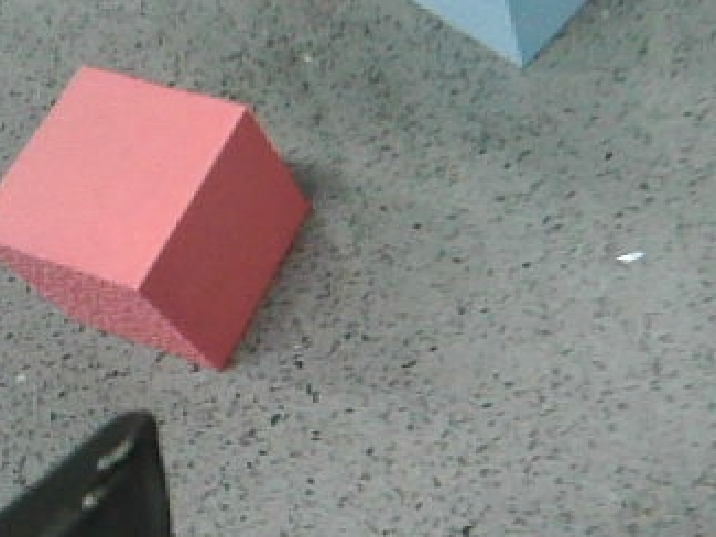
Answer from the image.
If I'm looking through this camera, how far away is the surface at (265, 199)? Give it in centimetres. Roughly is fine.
34 centimetres
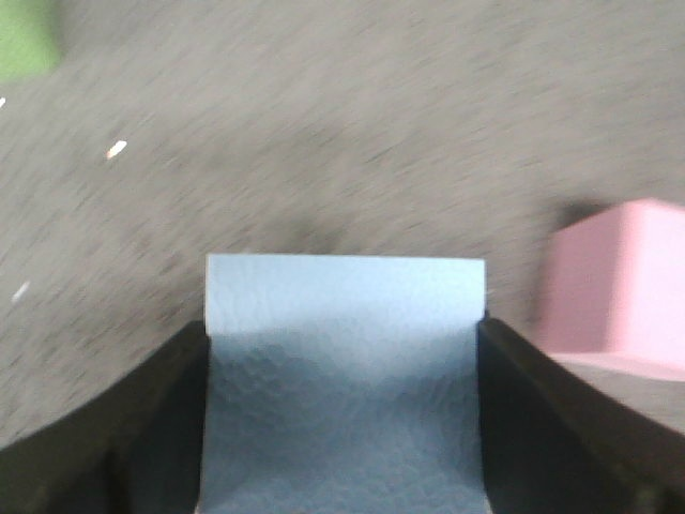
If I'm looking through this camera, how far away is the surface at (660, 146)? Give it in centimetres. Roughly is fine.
28 centimetres
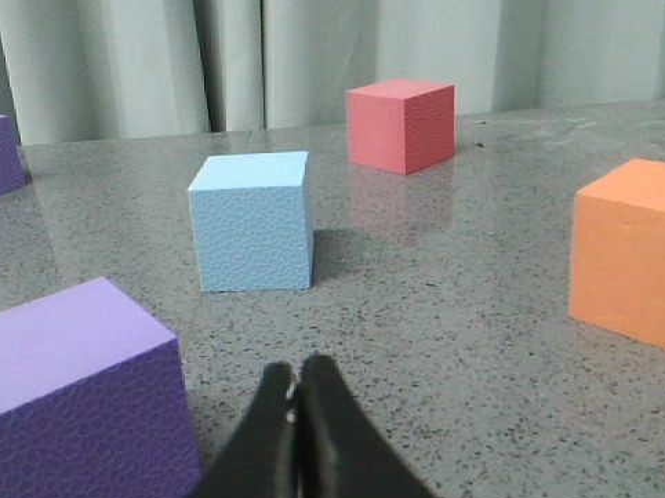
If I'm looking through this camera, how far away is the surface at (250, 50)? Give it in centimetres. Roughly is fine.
66 centimetres
